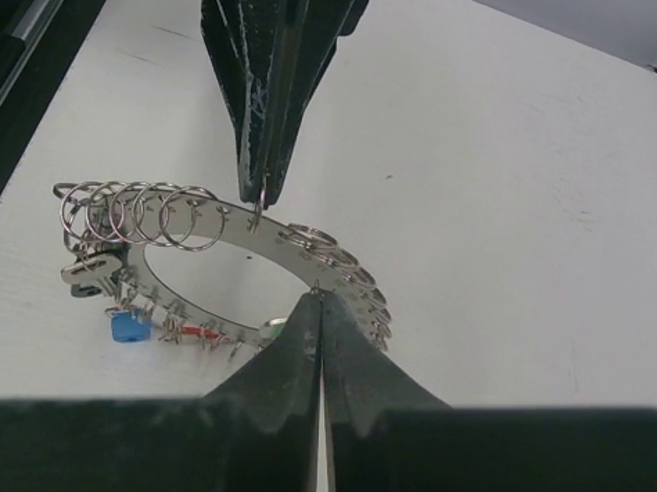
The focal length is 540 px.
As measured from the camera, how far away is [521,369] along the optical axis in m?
0.419

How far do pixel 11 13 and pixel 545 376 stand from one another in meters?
0.501

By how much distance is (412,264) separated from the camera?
1.417 feet

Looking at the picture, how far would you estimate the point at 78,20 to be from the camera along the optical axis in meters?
0.447

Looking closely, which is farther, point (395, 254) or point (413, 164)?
point (413, 164)

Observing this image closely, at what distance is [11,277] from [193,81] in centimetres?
21.2

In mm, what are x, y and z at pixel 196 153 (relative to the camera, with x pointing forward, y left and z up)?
(417, 102, 72)

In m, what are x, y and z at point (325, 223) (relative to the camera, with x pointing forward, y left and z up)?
(0.424, 0.003, 0.017)

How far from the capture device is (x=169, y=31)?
466mm

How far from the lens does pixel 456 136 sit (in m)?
0.515

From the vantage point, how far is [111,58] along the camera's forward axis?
0.434m

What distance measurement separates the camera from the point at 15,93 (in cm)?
39.8

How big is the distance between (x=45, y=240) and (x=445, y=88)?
15.36 inches

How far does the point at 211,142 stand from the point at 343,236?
0.128 metres

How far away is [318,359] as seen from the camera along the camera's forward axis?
10.2 centimetres

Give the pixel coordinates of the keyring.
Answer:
(283, 239)

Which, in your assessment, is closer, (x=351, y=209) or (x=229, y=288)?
(x=229, y=288)

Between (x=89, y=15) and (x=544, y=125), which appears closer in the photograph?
(x=89, y=15)
